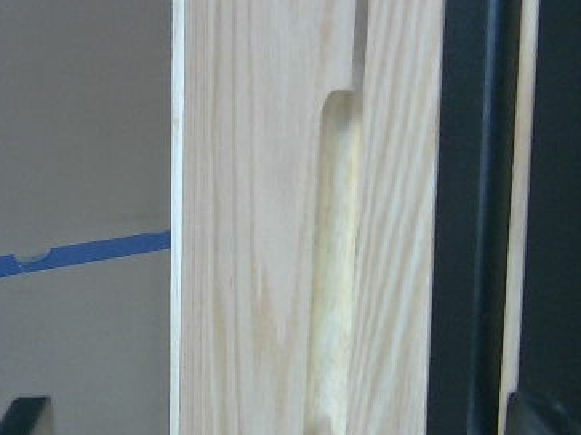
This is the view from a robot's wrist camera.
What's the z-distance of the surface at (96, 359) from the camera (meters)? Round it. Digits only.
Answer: 0.36
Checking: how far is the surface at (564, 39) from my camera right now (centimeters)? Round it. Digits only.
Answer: 15
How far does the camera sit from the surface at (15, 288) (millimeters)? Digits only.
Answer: 339
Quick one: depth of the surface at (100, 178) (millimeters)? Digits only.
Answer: 349
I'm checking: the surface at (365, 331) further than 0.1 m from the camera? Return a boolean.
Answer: true
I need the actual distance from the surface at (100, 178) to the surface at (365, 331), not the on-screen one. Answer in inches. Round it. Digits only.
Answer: 7
